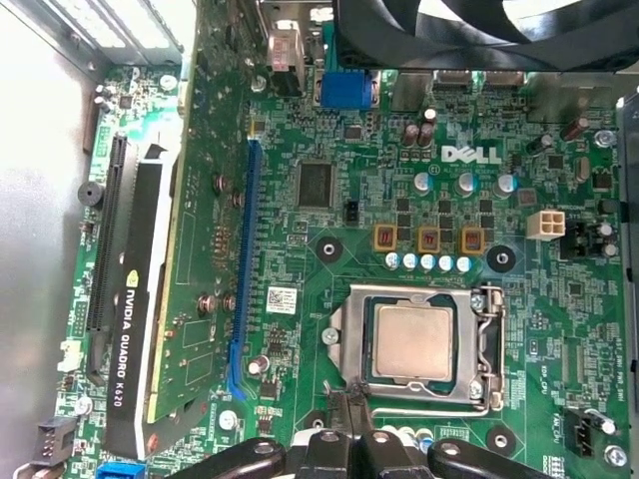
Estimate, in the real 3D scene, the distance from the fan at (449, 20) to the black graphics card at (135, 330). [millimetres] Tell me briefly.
Close to 136 mm.
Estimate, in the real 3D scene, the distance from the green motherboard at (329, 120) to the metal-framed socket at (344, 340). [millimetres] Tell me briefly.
Close to 101 mm.
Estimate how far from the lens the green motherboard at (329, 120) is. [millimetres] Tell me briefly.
Close to 185 mm.
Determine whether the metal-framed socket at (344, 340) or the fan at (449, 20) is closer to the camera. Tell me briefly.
Closer: the fan
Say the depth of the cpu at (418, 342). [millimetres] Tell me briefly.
Somewhere near 163 mm.
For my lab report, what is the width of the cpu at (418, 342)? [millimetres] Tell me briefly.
Around 32 mm across.
